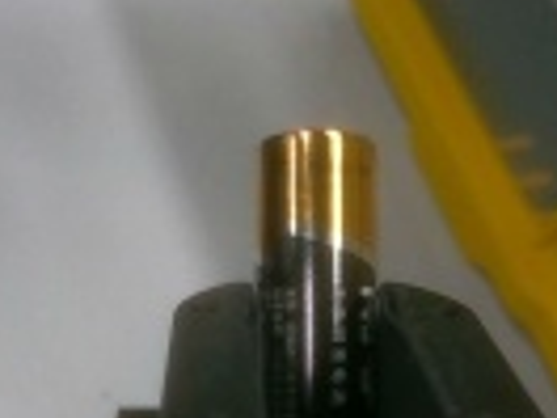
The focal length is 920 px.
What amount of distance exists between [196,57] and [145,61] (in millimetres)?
19

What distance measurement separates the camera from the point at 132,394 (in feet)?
0.863

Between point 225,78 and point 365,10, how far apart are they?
6.0 cm

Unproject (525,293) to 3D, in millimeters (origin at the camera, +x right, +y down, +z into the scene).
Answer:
(78, 27, 294)

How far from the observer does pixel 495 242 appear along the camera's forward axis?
30.4 centimetres

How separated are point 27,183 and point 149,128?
0.048 metres

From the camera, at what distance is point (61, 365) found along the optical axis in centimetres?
26.3

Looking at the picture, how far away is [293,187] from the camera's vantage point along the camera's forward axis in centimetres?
10.0

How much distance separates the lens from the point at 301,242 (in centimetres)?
9.9

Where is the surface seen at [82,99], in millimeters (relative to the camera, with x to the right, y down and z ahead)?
(-68, -37, 317)

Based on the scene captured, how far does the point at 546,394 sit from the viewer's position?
299 mm

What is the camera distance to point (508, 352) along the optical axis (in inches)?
11.99

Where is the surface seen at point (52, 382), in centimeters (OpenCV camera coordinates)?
(-6.6, 5.0, 26.0)

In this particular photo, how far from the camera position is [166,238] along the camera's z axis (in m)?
0.295

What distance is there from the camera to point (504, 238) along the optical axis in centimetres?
30.2

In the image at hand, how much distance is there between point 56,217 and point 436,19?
153mm

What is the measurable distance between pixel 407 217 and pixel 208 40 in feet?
0.324
